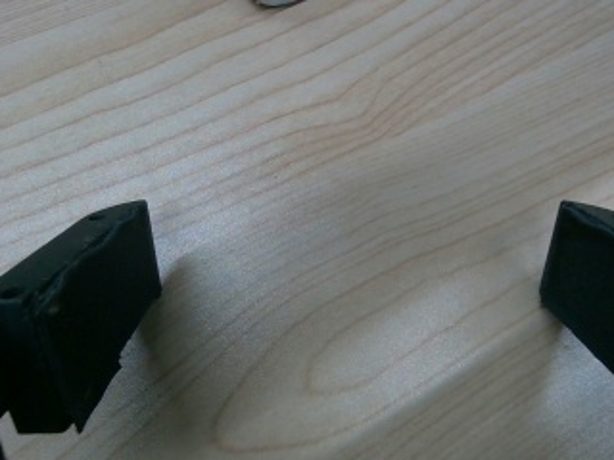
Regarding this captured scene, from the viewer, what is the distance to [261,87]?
12.6 centimetres

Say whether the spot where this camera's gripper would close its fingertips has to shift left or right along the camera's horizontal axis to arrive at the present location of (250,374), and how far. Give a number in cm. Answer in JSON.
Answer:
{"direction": "left", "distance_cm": 2.6}

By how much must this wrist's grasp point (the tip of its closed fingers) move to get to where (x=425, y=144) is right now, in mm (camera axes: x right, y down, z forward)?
(20, -26, 6)

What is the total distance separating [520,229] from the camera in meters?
0.106

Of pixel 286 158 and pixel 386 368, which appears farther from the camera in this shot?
pixel 286 158

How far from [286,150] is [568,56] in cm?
9.7

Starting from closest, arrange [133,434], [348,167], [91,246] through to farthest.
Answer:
[91,246]
[133,434]
[348,167]

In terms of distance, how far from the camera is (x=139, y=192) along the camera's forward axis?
0.112 m

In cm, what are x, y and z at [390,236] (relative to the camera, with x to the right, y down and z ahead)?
(2.1, 0.2, 10.6)

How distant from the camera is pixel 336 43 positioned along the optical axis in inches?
5.21

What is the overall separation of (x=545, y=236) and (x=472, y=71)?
57 mm

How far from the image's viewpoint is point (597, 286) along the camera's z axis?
0.239 ft

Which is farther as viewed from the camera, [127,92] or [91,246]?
[127,92]

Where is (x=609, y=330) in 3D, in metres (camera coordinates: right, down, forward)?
(0.054, 0.018, 0.071)

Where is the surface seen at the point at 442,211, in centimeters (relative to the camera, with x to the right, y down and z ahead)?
(3.6, -0.5, 10.9)

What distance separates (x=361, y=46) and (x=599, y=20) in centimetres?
8.2

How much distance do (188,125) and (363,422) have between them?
9.1 cm

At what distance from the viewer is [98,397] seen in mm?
67

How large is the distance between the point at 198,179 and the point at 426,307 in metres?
0.068

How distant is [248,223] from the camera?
0.108 metres

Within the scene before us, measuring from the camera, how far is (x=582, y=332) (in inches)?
3.06

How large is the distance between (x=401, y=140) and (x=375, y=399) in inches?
2.72

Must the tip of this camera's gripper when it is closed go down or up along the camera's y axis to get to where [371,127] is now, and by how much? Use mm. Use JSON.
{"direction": "up", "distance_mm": 32}

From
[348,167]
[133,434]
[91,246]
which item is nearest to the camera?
[91,246]

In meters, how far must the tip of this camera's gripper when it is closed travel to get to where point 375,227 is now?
0.006

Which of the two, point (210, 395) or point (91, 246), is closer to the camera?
point (91, 246)

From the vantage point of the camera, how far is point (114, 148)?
11.7 cm
